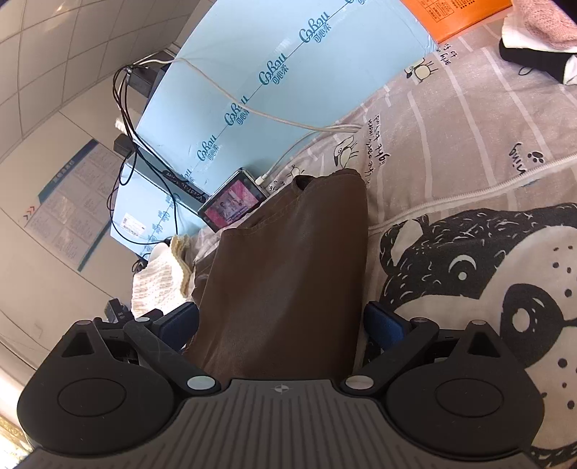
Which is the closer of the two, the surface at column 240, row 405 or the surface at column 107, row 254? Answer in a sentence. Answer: I'd say the surface at column 240, row 405.
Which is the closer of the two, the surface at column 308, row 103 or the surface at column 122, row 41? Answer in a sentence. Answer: I'd say the surface at column 308, row 103.
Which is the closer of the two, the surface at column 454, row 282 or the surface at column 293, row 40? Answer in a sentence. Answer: I'd say the surface at column 454, row 282.
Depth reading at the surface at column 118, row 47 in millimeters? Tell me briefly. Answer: Approximately 2079 mm.
